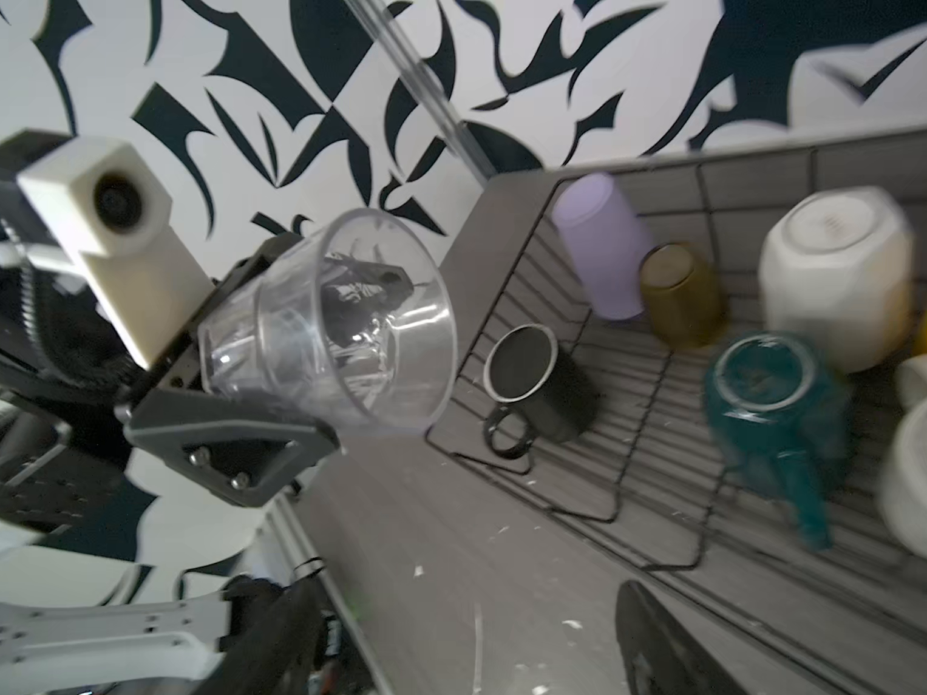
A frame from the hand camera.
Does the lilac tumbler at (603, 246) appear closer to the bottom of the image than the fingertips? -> no
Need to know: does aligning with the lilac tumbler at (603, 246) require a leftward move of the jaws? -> no
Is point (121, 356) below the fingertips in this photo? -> no
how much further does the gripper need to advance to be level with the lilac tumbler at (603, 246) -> approx. 33.7 cm
